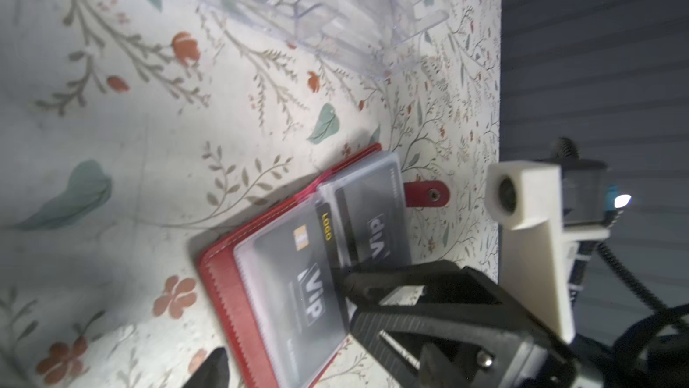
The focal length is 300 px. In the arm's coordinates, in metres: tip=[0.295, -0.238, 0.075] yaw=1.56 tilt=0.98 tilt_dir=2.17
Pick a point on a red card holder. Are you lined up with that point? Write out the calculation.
Red card holder: pixel (215, 265)
Spot straight below the gripper: (230, 319)
Gap right in the picture ~ -0.007 m
Gap up in the picture ~ 0.023 m
Picture right, in the arm's axes = (cos(yaw), sin(yaw)) = (cos(1.56), sin(1.56)) = (0.011, 1.000)
Picture up, in the arm's axes = (-sin(yaw), cos(yaw)) = (-1.000, 0.011)
Move = gap right * picture right + gap up * picture up = -0.007 * (0.011, 1.000) + 0.023 * (-1.000, 0.011) = (-0.023, -0.007) m
New position = tip + move = (0.295, -0.238) + (-0.023, -0.007) = (0.272, -0.245) m
Distance to move = sqrt((-0.023)**2 + (-0.007)**2) = 0.024 m
Lined up (within 0.02 m)? 0.024 >= 0.02, so no
